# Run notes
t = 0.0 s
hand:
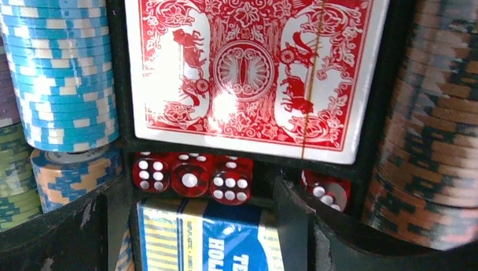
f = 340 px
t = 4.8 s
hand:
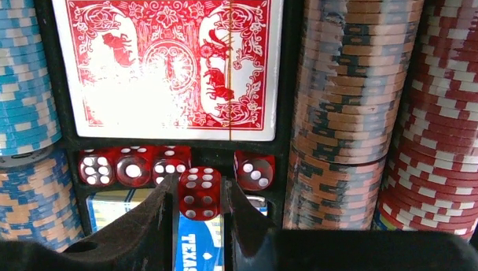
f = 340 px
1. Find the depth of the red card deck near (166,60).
5.4 inches
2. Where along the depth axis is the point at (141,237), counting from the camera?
3.1 inches
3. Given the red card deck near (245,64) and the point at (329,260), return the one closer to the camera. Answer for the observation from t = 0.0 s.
the point at (329,260)
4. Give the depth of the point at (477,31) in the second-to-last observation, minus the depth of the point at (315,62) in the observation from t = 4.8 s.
-1.3 inches
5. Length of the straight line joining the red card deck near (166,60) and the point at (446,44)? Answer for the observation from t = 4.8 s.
4.0 inches
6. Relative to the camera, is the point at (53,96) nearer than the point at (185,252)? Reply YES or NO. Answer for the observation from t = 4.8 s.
YES
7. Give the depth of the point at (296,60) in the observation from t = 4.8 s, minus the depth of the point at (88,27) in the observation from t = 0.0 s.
0.8 inches
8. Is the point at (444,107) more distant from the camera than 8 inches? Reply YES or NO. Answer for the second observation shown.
NO
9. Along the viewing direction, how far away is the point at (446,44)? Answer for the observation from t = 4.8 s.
4.8 inches
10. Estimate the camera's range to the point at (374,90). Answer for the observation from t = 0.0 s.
4.8 inches
